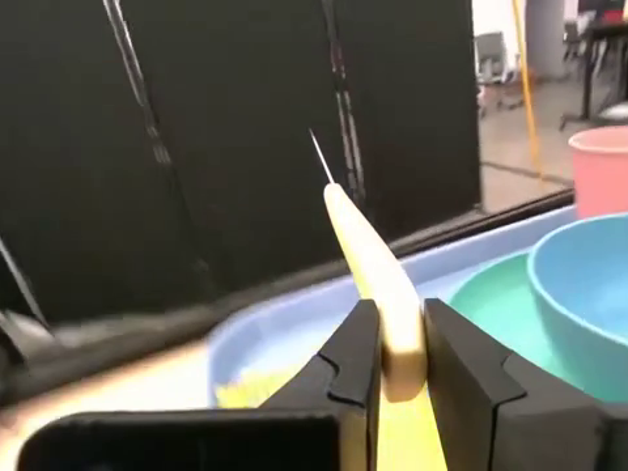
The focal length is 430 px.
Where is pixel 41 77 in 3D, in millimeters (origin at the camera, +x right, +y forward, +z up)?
(-1129, 1881, 656)

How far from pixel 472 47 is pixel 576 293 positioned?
8.289 ft

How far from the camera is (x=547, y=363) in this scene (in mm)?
263

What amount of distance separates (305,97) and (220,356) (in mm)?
1854

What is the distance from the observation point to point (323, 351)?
0.08m

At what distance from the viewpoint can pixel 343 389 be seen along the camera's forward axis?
0.06m

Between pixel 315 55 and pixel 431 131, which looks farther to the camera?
pixel 431 131

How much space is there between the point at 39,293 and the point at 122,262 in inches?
19.10

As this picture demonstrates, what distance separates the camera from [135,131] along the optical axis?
196.1cm

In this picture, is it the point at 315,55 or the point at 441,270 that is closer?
the point at 441,270

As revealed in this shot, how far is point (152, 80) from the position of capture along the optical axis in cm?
188.2

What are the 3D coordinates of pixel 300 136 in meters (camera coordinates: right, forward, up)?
(-0.061, 2.052, 0.472)

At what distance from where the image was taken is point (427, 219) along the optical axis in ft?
8.28

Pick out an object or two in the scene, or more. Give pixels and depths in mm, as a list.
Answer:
- knife (366,257): 121 mm

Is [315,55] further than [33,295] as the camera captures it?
No

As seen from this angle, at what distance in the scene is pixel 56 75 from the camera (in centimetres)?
187.4

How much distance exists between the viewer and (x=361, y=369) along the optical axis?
0.07m

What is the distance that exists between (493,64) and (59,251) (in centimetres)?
471.0
